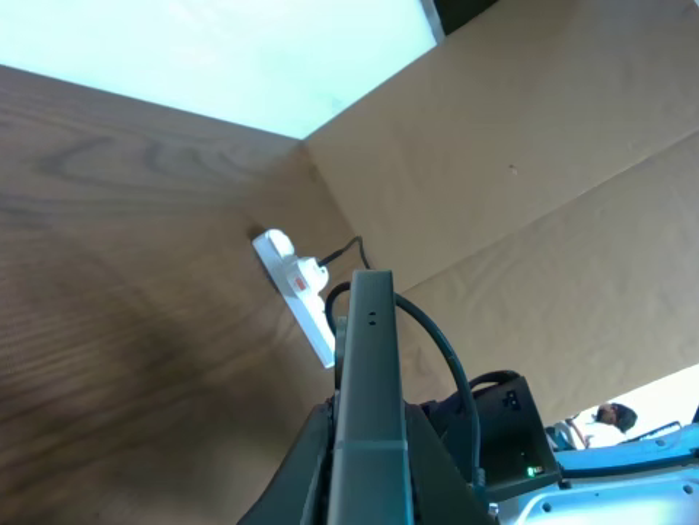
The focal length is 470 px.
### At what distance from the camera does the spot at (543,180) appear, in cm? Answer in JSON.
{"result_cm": 93.6}

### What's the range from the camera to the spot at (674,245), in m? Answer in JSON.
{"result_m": 0.871}

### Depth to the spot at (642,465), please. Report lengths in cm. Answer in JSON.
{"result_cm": 30.2}

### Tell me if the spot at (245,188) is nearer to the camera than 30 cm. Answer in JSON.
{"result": false}

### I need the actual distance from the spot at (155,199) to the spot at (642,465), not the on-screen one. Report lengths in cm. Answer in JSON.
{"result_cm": 51.7}

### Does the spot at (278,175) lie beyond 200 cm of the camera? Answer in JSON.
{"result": false}

